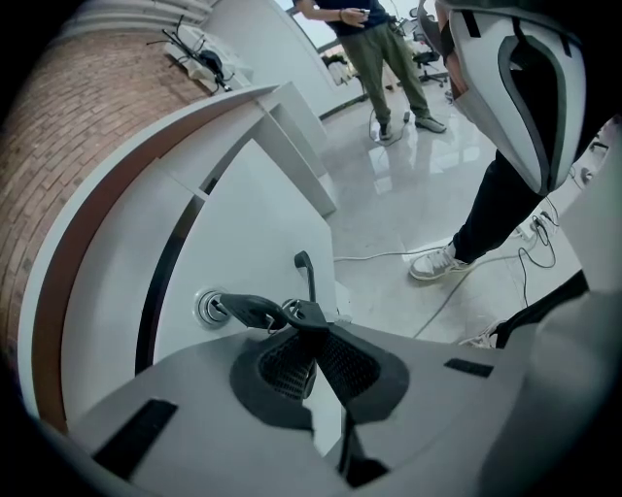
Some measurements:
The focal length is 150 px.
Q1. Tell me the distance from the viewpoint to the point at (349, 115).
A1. 1698mm

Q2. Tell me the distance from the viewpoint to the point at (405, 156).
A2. 878mm

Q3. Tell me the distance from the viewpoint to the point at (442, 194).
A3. 636mm

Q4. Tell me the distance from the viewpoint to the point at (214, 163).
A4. 219mm

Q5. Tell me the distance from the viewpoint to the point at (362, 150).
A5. 1117mm

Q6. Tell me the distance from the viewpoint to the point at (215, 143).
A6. 227mm

